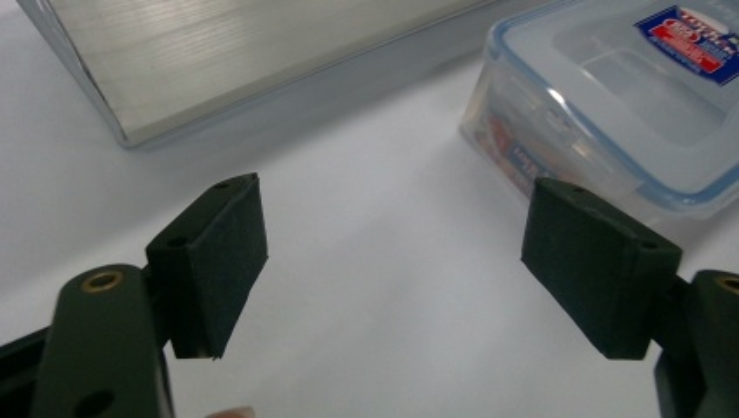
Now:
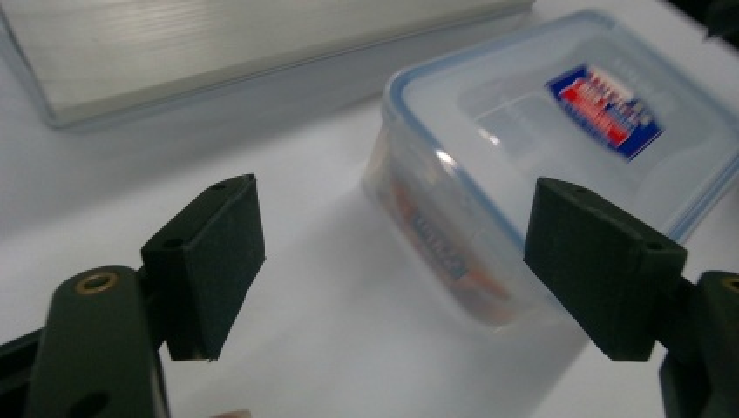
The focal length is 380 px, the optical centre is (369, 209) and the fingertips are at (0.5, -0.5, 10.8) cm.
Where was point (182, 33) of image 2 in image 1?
[224, 51]
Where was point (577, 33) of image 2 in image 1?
out of view
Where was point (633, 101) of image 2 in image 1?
[728, 35]
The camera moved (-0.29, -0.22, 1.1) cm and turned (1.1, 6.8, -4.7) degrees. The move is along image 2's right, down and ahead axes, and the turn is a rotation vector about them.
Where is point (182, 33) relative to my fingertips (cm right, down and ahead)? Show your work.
Same point in image 1: (224, 51)
Lens distortion: small
With the camera's turn undone = (224, 51) rotated by (-1.1, -6.8, 4.7) degrees = (185, 38)
Disparity in y = 38 - 33 = 5 px, too small to triangulate
Depth by eye ≈ 21.5 cm
Right of the camera ≈ -10.7 cm
Down from the camera ≈ -10.1 cm
Offset = (right, down, depth) - fingertips = (-10.7, -10.1, 21.5) - (0.5, -0.5, 10.8) = (-11.2, -9.6, 10.7) cm
Between the fingers? no
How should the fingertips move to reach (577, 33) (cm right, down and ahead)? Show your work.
Same point in image 1: out of view, so can't triangulate
Depth by eye ≈ 21.6 cm
Right of the camera ≈ 12.0 cm
Down from the camera ≈ -10.1 cm
Offset = (right, down, depth) - fingertips = (12.0, -10.1, 21.6) - (0.5, -0.5, 10.8) = (11.5, -9.6, 10.8) cm
Between the fingers? no
